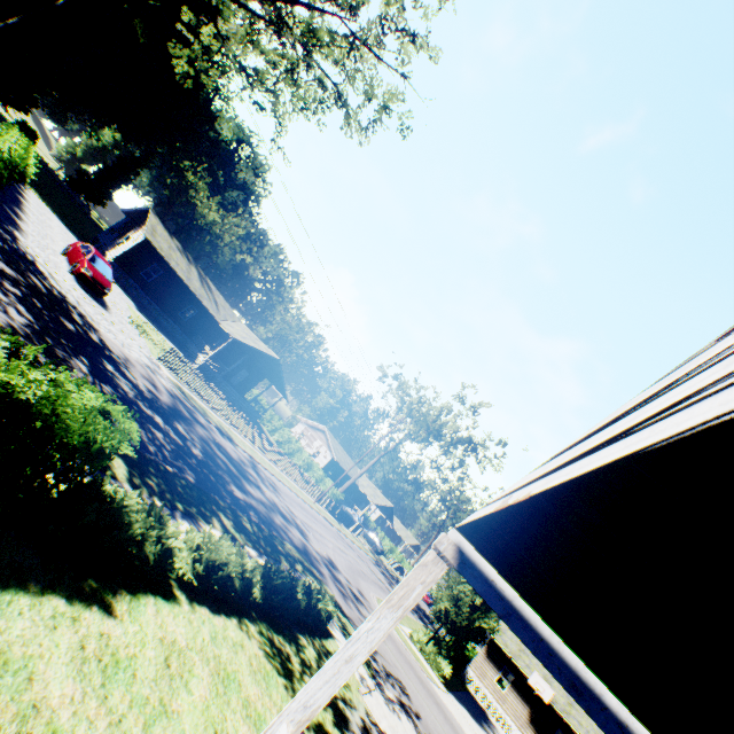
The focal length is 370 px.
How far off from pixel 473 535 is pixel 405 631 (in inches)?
1085

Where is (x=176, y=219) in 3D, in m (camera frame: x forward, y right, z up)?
(72.94, -37.95, 29.29)

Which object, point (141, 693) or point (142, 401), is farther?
point (142, 401)

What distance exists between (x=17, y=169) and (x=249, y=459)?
59.8ft

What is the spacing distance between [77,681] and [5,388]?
361cm

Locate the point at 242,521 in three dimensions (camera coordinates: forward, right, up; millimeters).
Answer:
(13328, -4519, -5602)

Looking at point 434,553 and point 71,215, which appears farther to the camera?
point 71,215

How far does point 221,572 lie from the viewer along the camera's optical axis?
7.96m

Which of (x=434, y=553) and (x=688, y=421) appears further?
(x=434, y=553)

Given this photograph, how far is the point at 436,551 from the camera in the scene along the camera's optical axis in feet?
13.1

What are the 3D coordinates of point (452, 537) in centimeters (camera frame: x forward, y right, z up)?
(416, 97, -193)

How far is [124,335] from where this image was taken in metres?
19.5

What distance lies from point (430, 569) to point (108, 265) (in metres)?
25.0

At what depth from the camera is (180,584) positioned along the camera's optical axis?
752cm

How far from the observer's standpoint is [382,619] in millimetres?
3779

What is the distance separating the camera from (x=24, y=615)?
4.41 metres

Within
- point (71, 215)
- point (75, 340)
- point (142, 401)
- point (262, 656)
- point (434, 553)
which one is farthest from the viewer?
point (71, 215)

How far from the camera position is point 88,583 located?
557cm

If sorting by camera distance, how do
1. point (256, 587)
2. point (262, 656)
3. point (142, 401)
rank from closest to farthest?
point (262, 656) < point (256, 587) < point (142, 401)

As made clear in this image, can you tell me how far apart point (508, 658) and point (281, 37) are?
46.9m

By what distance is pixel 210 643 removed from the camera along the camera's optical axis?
694 cm

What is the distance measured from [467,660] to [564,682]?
4055cm

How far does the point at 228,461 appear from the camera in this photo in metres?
18.7
